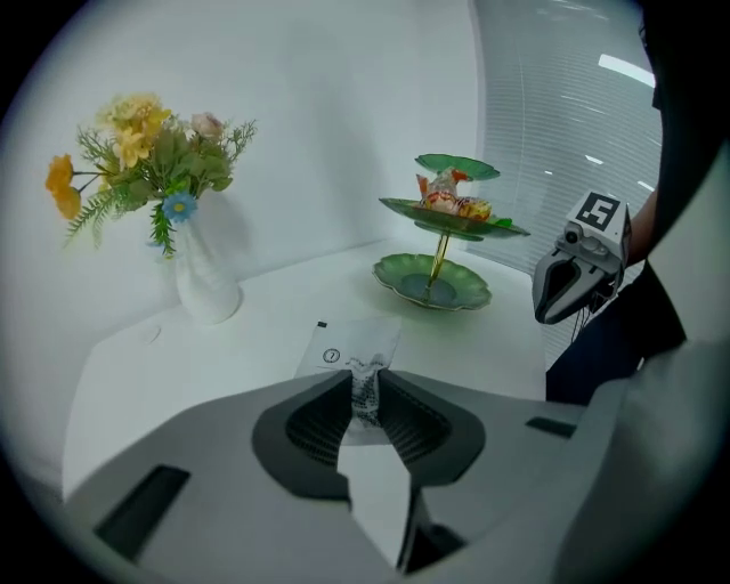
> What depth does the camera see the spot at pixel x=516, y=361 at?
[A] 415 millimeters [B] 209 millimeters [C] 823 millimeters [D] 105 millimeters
[B]
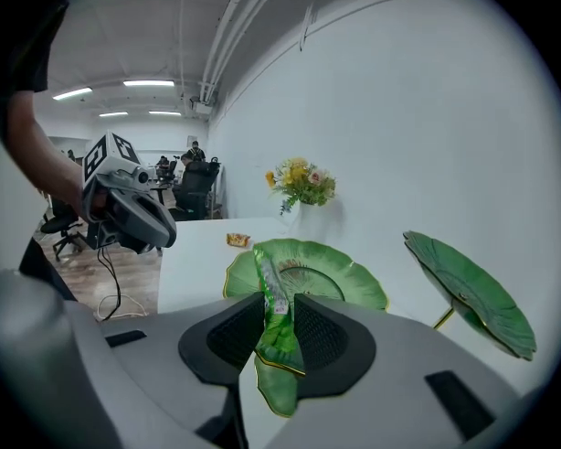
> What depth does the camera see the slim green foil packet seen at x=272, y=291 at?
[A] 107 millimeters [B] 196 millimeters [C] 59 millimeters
[A]
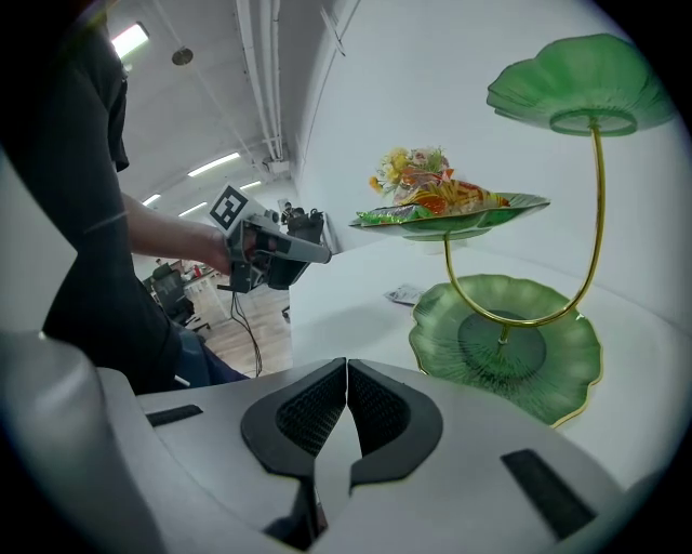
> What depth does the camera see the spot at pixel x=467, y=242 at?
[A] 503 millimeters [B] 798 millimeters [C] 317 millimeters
[A]
